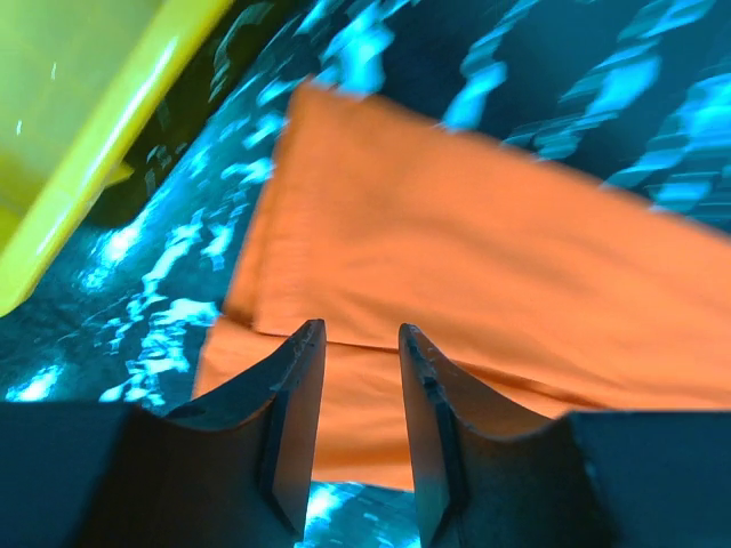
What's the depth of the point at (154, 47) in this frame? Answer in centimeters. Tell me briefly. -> The distance from the camera to the point at (154, 47) is 12.8 cm.
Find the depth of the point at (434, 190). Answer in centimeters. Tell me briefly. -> Along the camera's viewing axis, the point at (434, 190) is 21.6 cm out.
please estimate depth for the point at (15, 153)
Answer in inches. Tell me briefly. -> The camera sees the point at (15, 153) at a depth of 7.4 in.
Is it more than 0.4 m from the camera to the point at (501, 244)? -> no
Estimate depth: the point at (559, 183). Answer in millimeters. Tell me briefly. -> The point at (559, 183) is at a depth of 224 mm.
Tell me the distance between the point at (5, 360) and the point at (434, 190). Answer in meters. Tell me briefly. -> The Euclidean distance from the point at (5, 360) to the point at (434, 190) measures 0.228 m.
